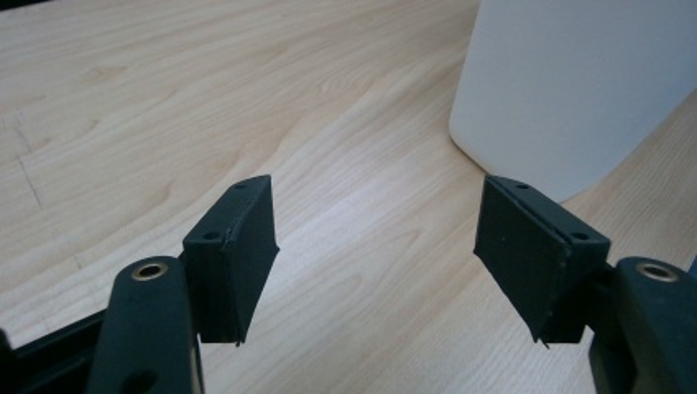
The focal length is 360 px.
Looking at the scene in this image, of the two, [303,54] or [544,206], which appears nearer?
[544,206]

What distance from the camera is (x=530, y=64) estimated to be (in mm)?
191

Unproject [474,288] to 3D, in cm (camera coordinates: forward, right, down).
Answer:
(19.9, 7.0, 5.1)

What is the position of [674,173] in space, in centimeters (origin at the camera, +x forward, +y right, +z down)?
(26.6, 24.5, -1.8)

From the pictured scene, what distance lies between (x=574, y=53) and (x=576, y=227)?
0.136 metres

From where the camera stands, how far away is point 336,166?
0.253 meters

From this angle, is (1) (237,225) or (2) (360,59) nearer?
(1) (237,225)

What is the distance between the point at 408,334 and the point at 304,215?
0.093 metres

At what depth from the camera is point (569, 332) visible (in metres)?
0.077

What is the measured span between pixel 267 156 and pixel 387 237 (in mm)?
105

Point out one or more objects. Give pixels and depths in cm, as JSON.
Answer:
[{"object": "white tub", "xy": [576, 81], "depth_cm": 17.7}]

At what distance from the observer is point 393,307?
19.0cm

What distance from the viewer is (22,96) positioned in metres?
0.288

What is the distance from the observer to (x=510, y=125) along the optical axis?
0.717ft

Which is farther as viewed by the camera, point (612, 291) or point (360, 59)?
point (360, 59)

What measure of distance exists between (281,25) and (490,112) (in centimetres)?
26.5

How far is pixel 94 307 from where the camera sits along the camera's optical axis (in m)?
0.182

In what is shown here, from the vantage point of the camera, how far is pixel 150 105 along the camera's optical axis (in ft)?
0.944
